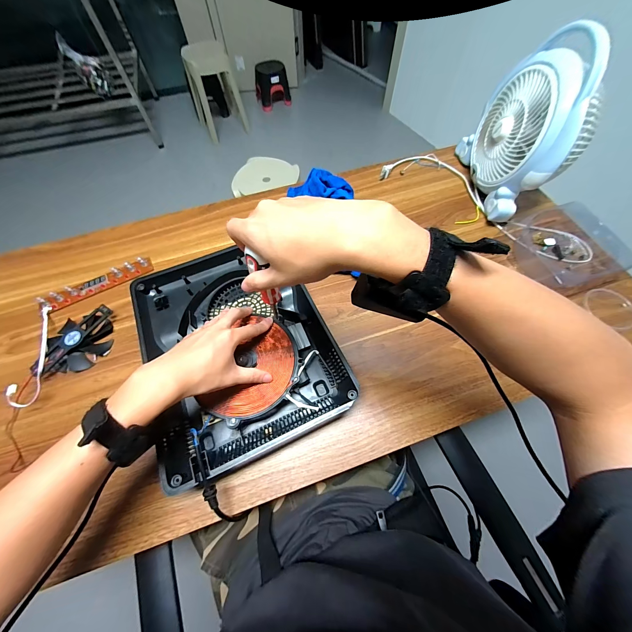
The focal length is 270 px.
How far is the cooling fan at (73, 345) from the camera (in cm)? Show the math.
Opposite edges: (43, 376), (112, 311)
Real size ≈ 16.2 cm
Size in the image = sqrt((112 - 43)^2 + (376 - 311)^2) = 95 px
Depth = focal length * real size / size in the image = 270 * 16.2 / 95 = 46.0 cm
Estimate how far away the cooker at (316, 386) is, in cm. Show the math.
Opposite edges: (156, 452), (356, 380)
Real size ≈ 33.9 cm
Size in the image = sqrt((356 - 156)^2 + (452 - 380)^2) = 213 px
Depth = focal length * real size / size in the image = 270 * 33.9 / 213 = 43.0 cm
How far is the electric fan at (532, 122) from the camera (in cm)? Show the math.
Opposite edges: (610, 38), (470, 178)
Real size ≈ 38.3 cm
Size in the image = sqrt((610 - 470)^2 + (178 - 38)^2) = 198 px
Depth = focal length * real size / size in the image = 270 * 38.3 / 198 = 52.2 cm
